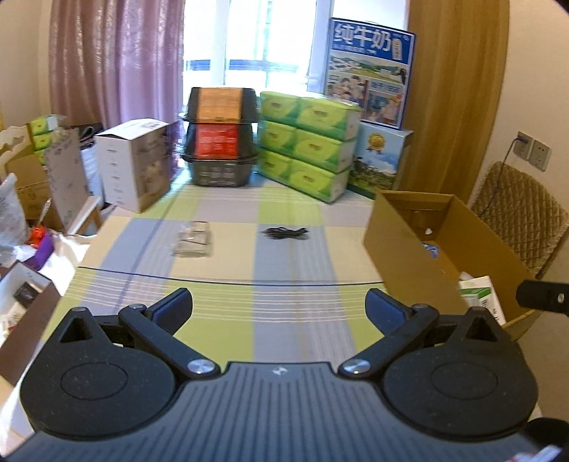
**Question:** Depth of point 363,252 from the viewer?
A) 27.5 cm
B) 52.5 cm
**Answer:** B

**Question:** For this image, is point 121,192 less than 100 cm away from the camera?
A) Yes
B) No
**Answer:** A

**Question:** how far away is point 204,431 from the camera in this shot
A) 1.9 cm
B) 3.9 cm
C) 2.7 cm
D) 1.3 cm
**Answer:** B

**Question:** Compare the depth of point 459,36 and point 256,326. Which is farther?
A) point 256,326
B) point 459,36
**Answer:** B

**Question:** From the camera, how far is point 463,54?
A) 24.7 cm
B) 38.3 cm
C) 59.4 cm
D) 92.1 cm
**Answer:** C

